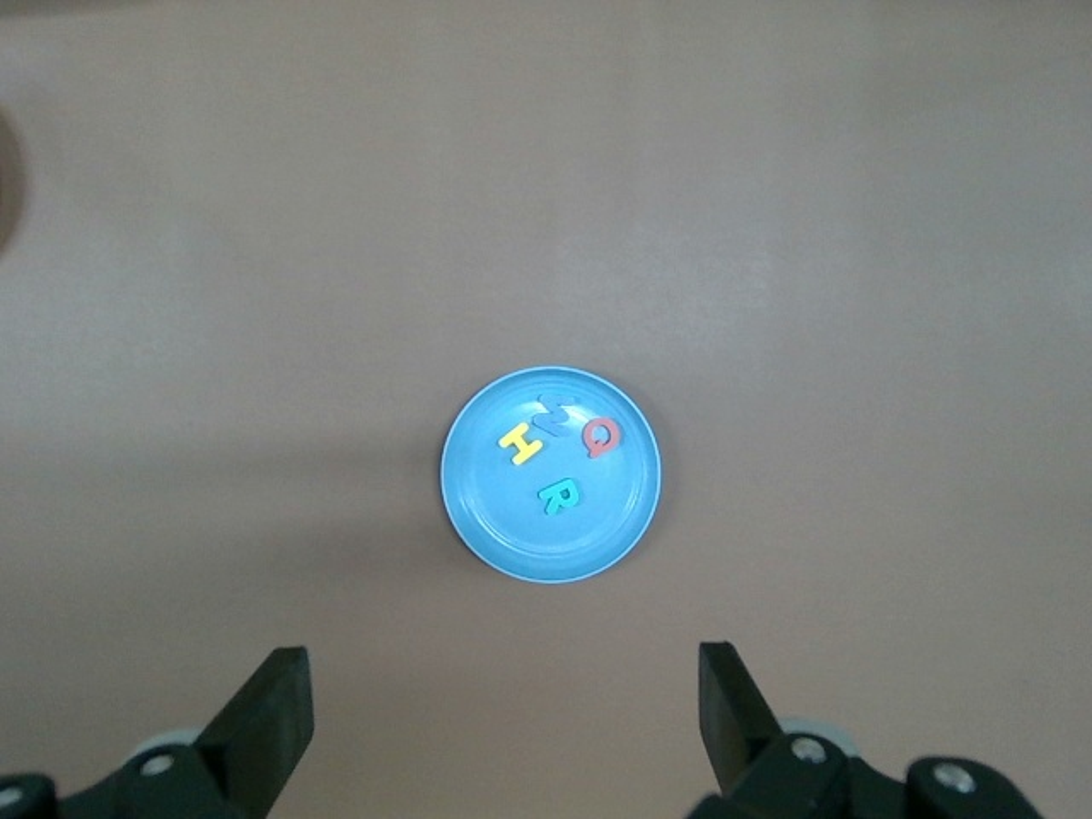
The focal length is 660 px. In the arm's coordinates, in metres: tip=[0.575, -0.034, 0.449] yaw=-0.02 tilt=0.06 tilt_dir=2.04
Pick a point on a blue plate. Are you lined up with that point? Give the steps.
Blue plate: at (551, 456)
Going straight down, the gripper lands at: (546, 445)
Error right in the picture ≈ 0.005 m
Error up in the picture ≈ -0.010 m
Picture right, in the arm's axes = (cos(yaw), sin(yaw)) = (cos(-0.02), sin(-0.02)) = (1.000, -0.020)
Picture up, in the arm's axes = (-sin(yaw), cos(yaw)) = (0.020, 1.000)
Move = error right × picture right + error up × picture up = 0.005 × (1.000, -0.020) + (-0.010) × (0.020, 1.000) = (0.005, -0.010) m
Goal = tip + move = (0.575, -0.034) + (0.005, -0.010) = (0.580, -0.044) m
Length of the move = √(0.005² + (-0.010)²) = 0.011 m
Lined up (within 0.02 m)? 0.011 < 0.02, so yes
